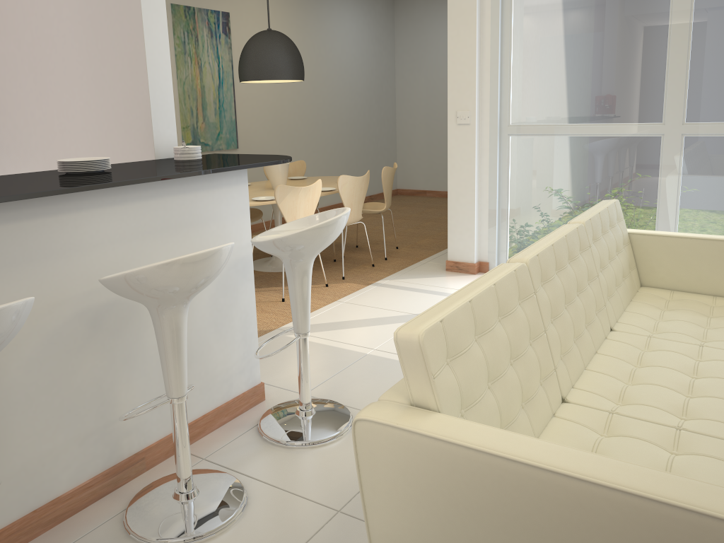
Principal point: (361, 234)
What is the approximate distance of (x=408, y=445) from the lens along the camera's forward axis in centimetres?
140

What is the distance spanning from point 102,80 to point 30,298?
2.12 meters

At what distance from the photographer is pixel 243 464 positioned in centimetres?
262

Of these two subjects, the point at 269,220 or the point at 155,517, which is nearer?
the point at 155,517

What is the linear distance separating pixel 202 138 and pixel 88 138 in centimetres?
328

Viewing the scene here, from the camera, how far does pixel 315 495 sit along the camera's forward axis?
2.39 m

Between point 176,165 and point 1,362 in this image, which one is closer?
point 1,362

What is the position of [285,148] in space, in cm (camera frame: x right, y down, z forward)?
(-98, -110, 800)

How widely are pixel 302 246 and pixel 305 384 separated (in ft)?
2.30

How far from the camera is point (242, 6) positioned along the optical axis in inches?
281

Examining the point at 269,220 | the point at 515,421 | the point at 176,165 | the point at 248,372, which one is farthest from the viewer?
the point at 269,220

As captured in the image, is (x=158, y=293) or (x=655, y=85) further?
(x=655, y=85)

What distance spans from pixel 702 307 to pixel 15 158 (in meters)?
4.06

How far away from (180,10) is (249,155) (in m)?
3.74

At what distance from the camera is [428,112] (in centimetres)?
999

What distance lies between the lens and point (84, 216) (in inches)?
89.0

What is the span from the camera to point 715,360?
2.45 meters

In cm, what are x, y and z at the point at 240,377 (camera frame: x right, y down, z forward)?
(-59, 69, 304)

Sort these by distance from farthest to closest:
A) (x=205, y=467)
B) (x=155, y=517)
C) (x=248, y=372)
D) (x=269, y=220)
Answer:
(x=269, y=220) > (x=248, y=372) > (x=205, y=467) > (x=155, y=517)

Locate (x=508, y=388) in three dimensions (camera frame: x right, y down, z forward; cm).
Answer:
(42, 44, 179)

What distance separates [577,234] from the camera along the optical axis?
2648 millimetres

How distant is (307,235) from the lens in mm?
2545

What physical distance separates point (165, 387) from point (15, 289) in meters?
0.59
